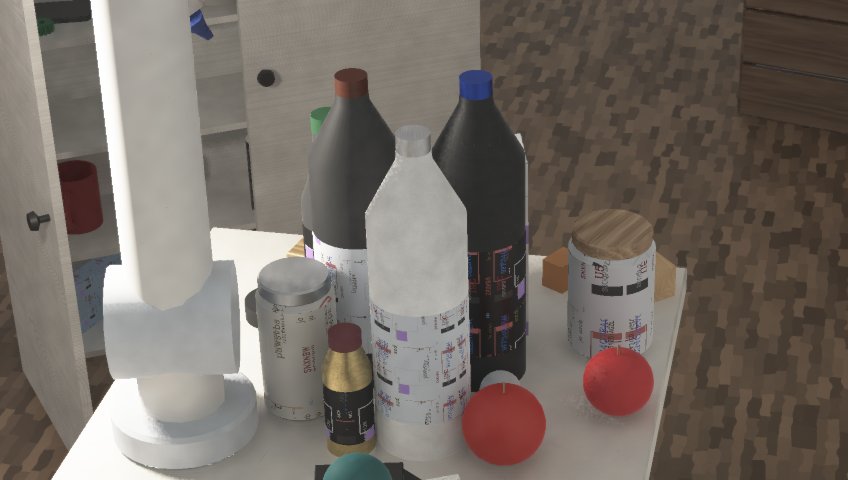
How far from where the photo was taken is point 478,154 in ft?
5.53

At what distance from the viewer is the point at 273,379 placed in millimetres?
1748

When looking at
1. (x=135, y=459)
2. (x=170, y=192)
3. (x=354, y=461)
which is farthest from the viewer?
(x=135, y=459)

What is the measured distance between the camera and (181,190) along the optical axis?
1611 mm

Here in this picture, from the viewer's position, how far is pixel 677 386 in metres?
2.95

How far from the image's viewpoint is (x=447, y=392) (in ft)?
5.51

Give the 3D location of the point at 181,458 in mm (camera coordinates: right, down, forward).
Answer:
(-218, 197, 1699)

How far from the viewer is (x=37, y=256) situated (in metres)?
2.68

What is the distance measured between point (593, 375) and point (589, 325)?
0.09m

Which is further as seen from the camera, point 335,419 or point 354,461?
point 335,419

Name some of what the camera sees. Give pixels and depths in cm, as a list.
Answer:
- jar [611, 282]: 178.7 cm

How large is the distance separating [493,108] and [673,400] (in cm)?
131.7

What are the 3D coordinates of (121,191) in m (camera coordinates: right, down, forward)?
(-0.259, -0.042, 1.616)

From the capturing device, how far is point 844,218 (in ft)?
11.11

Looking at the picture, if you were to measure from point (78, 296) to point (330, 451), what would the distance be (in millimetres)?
1438

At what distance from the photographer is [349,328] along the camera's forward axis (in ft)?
5.51

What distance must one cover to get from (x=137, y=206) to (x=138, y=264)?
5.7cm

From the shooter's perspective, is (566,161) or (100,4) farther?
(566,161)
